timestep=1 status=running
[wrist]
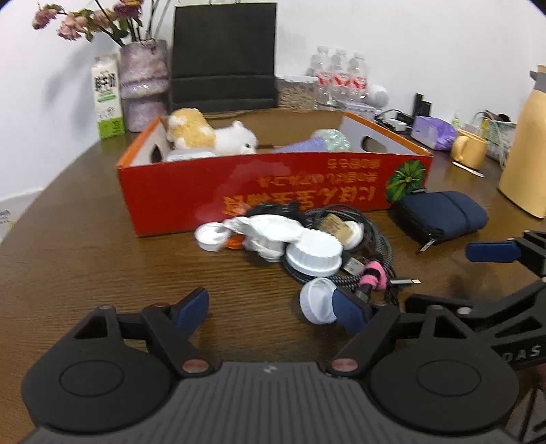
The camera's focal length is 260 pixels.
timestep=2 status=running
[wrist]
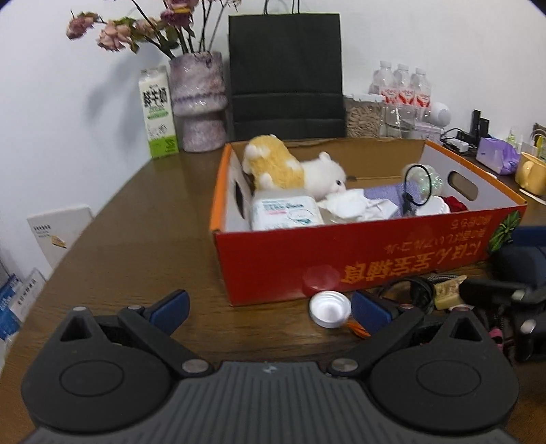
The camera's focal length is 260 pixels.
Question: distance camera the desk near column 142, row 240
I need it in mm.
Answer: About 283 mm.

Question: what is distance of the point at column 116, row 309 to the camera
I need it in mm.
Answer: About 192 mm.

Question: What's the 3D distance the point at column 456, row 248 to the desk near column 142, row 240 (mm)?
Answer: About 337 mm.

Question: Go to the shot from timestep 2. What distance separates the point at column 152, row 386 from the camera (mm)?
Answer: About 47 mm.

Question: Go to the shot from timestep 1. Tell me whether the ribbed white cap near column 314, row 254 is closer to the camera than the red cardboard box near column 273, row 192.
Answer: Yes.

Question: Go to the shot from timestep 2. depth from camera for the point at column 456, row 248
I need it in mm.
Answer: About 187 mm.

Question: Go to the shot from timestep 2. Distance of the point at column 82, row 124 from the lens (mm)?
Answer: About 592 mm.

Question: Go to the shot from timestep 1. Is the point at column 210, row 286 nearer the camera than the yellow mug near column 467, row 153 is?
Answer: Yes.

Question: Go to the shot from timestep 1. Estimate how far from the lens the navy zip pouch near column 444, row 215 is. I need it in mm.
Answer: About 224 mm.

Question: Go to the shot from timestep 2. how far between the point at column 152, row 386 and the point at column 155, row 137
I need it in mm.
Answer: About 627 mm.

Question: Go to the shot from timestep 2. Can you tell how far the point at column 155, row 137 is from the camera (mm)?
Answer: About 555 mm.

